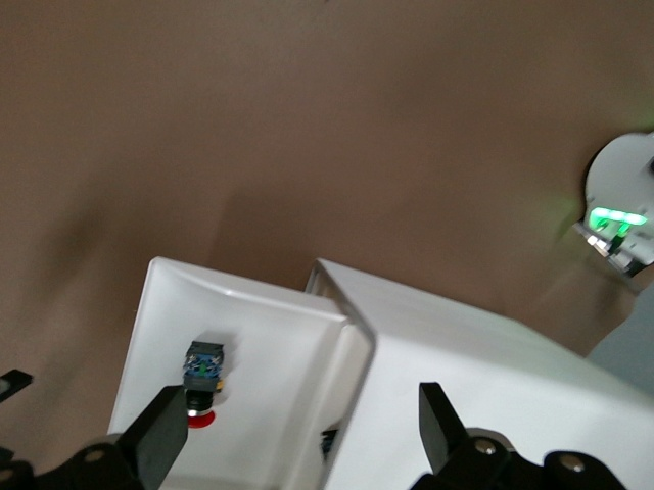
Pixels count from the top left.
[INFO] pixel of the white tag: not in frame
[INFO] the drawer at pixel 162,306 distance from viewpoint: 37.6 centimeters
